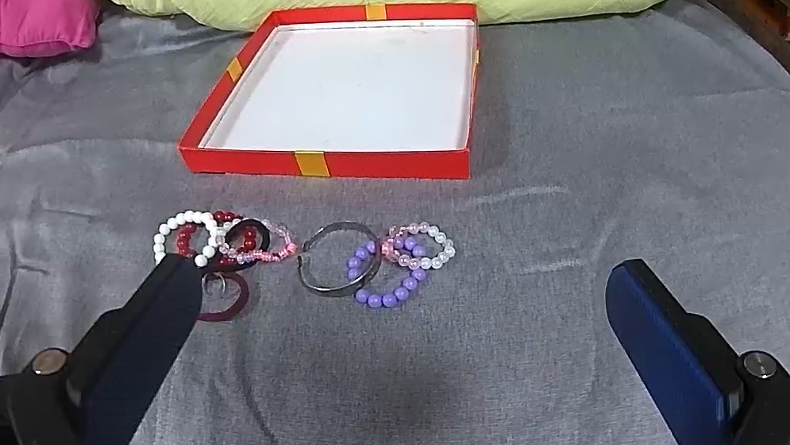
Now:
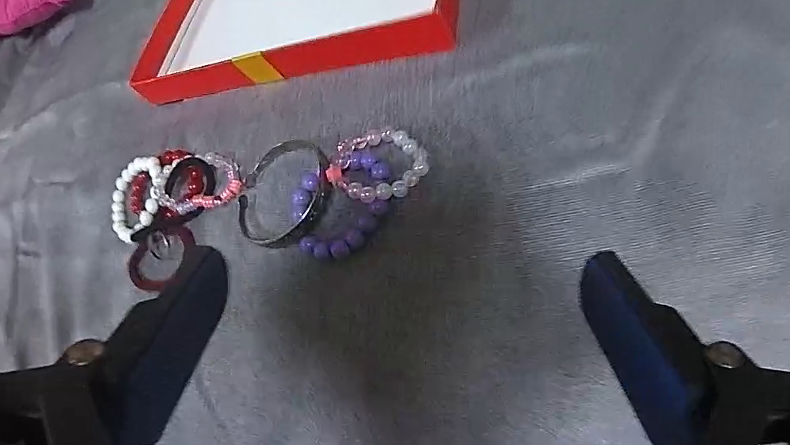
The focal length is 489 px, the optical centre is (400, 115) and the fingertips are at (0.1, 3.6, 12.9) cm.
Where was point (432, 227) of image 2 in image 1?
[456, 291]
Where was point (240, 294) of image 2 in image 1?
[296, 329]
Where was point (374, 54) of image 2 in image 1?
[409, 172]
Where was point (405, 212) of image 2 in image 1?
[437, 279]
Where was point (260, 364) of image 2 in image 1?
[314, 382]
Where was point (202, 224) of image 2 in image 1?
[255, 273]
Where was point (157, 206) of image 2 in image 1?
[215, 252]
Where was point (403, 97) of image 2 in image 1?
[431, 205]
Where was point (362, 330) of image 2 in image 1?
[405, 356]
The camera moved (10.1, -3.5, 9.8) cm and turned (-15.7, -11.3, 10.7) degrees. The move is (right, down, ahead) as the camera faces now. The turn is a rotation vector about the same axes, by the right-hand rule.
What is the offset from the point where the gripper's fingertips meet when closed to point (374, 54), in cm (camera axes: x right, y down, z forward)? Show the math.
In image 1: (409, 172)
Lens distortion: small
Corrected for the turn = (409, 172) rotated by (15.7, 11.3, -10.7) degrees = (506, 25)
Parallax in x = 506 - 374 = 132 px
Pixels from centre = 506 - 400 = 106 px
Depth = (focal length * move right - pixels from centre * move ahead) / parallax = (489 * 10.1 - 106 * 9.8) / 132 = (4938.9 - 1038.8) / 132 = 3900.1 / 132 = 29.5 cm
Right of the camera = (x - centre x) * depth / focal length = (374 - 400) * 29.5 / 489 = -1.6 cm
Down from the camera = (y - centre y) * depth / focal length = (54 - 115) * 29.5 / 489 = -3.7 cm
Offset = (right, down, depth) - fingertips = (-1.6, -3.7, 29.5) - (0.1, 3.6, 12.9) = (-1.7, -7.3, 16.6) cm
Between the fingers? no
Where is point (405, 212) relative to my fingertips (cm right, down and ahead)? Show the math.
In image 1: (437, 279)
Lens distortion: small
Corrected for the turn = (437, 279) rotated by (15.7, 11.3, -10.7) degrees = (550, 125)
Parallax in x = 550 - 405 = 145 px
Pixels from centre = 550 - 400 = 150 px
Depth = (focal length * move right - pixels from centre * move ahead) / parallax = (489 * 10.1 - 150 * 9.8) / 145 = (4938.9 - 1470) / 145 = 3468.9 / 145 = 23.9 cm
Right of the camera = (x - centre x) * depth / focal length = (405 - 400) * 23.9 / 489 = 0.2 cm
Down from the camera = (y - centre y) * depth / focal length = (212 - 115) * 23.9 / 489 = 4.7 cm
Offset = (right, down, depth) - fingertips = (0.2, 4.7, 23.9) - (0.1, 3.6, 12.9) = (0.1, 1.1, 11.0) cm
Between the fingers? no
